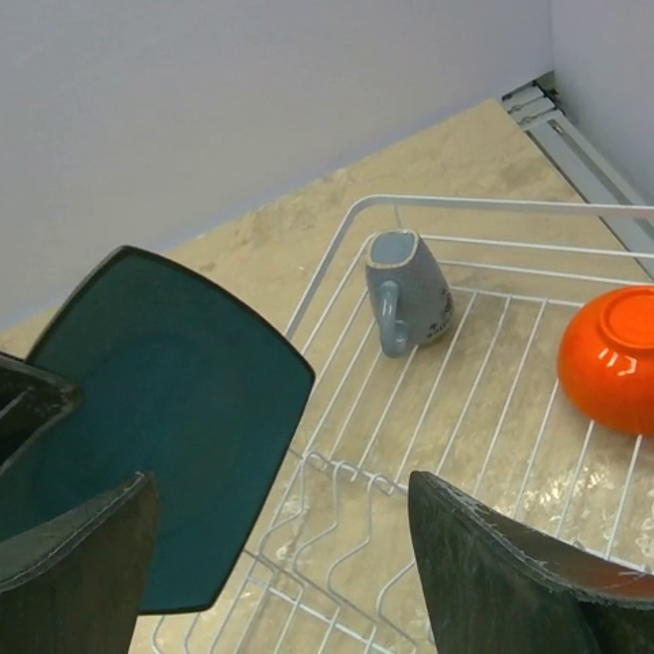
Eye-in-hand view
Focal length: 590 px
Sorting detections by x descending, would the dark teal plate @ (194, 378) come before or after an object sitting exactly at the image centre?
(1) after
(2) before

1

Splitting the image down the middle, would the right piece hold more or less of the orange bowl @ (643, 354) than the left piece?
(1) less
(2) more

2

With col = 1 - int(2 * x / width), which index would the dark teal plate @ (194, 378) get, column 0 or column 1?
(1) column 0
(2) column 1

2

